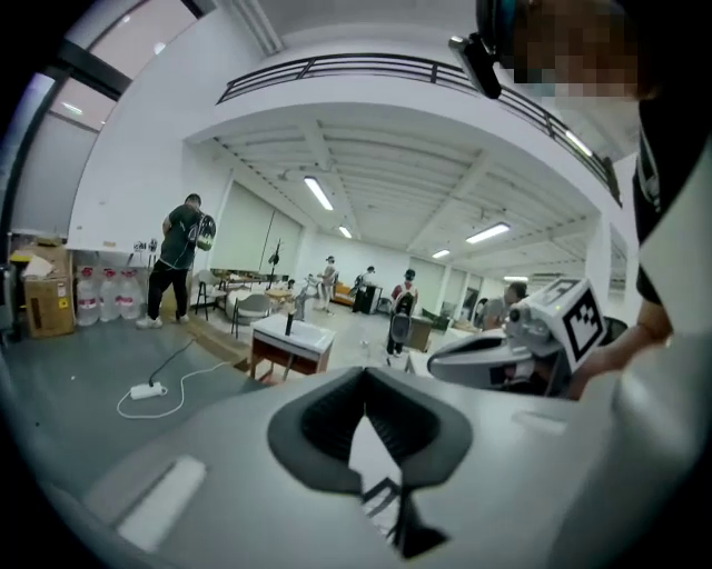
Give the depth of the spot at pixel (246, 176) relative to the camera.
270.9 cm
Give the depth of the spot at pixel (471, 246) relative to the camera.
414.6 cm
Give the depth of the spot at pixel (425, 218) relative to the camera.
351.8 cm
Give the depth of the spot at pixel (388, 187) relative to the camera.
266.0 cm
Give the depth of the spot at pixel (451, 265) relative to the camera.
505.9 cm
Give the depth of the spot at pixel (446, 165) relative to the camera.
170.4 cm
